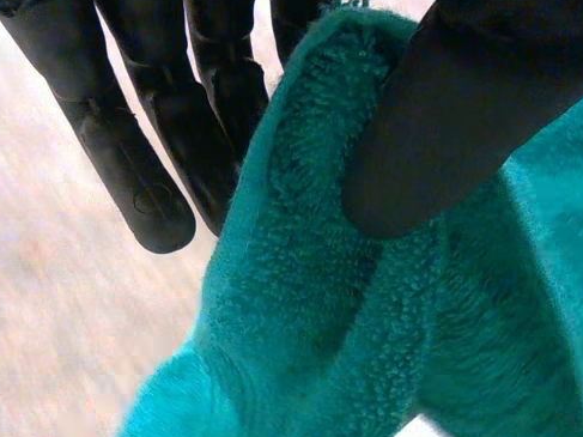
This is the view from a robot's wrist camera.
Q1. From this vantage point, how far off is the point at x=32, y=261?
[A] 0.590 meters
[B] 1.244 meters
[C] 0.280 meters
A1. A

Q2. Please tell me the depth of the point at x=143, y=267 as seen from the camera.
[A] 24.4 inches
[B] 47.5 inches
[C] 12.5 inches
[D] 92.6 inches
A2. A

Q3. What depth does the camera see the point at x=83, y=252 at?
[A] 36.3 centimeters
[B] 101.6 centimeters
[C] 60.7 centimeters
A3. C

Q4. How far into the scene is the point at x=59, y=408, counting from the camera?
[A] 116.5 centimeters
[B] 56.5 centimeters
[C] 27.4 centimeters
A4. B

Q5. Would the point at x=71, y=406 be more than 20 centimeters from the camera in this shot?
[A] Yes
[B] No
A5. A

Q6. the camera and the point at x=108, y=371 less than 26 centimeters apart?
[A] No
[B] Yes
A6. A

